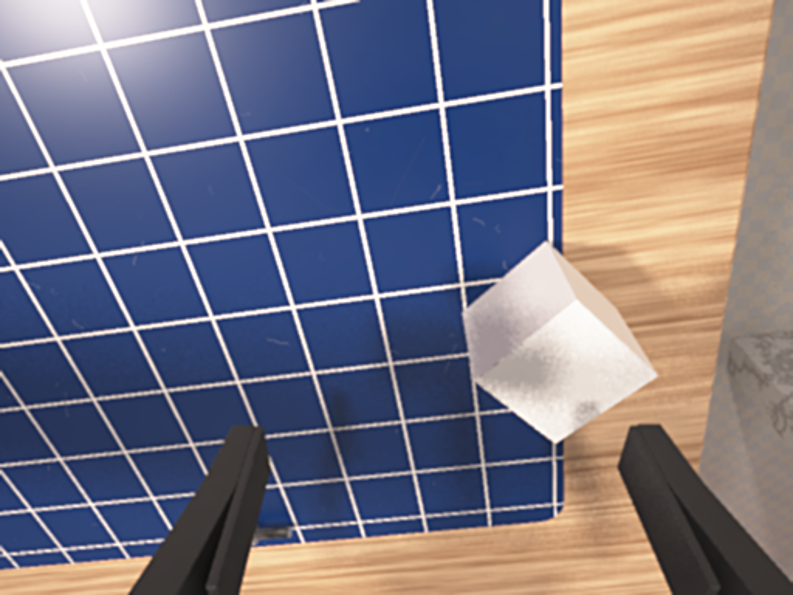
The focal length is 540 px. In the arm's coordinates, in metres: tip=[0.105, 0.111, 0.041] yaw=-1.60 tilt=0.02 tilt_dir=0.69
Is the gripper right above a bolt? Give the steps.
Bolt: pixel (271, 533)
Going straight down, the gripper lands at: (430, 269)
Gap right in the picture ~ -0.074 m
Gap up in the picture ~ -0.144 m
Picture right, in the arm's axes = (cos(yaw), sin(yaw)) = (cos(-1.60), sin(-1.60)) = (-0.029, -1.000)
Picture up, in the arm's axes = (-sin(yaw), cos(yaw)) = (1.000, -0.029)
Move = gap right * picture right + gap up * picture up = -0.074 * (-0.029, -1.000) + (-0.144) * (1.000, -0.029) = (-0.142, 0.078) m
Goal = tip + move = (0.105, 0.111) + (-0.142, 0.078) = (-0.037, 0.189) m
Length of the move = sqrt((-0.142)**2 + 0.078**2) = 0.162 m
Lined up (within 0.02 m)? 0.162 >= 0.02, so no
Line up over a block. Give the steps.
Block: pixel (552, 346)
Going straight down, the gripper lands at: (430, 269)
Gap right in the picture ~ 0.035 m
Gap up in the picture ~ -0.005 m
Picture right, in the arm's axes = (cos(yaw), sin(yaw)) = (cos(-1.60), sin(-1.60)) = (-0.029, -1.000)
Picture up, in the arm's axes = (-sin(yaw), cos(yaw)) = (1.000, -0.029)
Move = gap right * picture right + gap up * picture up = 0.035 * (-0.029, -1.000) + (-0.005) * (1.000, -0.029) = (-0.006, -0.035) m
Goal = tip + move = (0.105, 0.111) + (-0.006, -0.035) = (0.099, 0.076) m
Length of the move = sqrt((-0.006)**2 + (-0.035)**2) = 0.036 m
Lined up already (within 0.02 m)? 0.036 >= 0.02, so no
